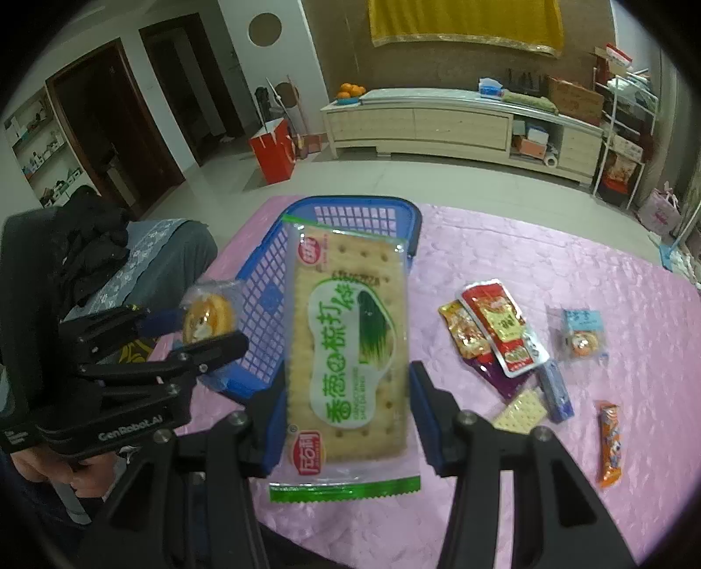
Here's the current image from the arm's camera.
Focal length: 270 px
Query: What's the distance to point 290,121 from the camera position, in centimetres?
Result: 167.3 cm
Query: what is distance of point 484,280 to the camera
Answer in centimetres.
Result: 35.4 cm
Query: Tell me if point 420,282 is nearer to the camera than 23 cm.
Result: Nope
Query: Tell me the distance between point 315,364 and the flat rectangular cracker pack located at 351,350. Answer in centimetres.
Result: 1.4 cm
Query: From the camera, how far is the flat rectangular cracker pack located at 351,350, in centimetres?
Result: 9.8 cm
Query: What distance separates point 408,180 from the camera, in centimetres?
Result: 130.1 cm
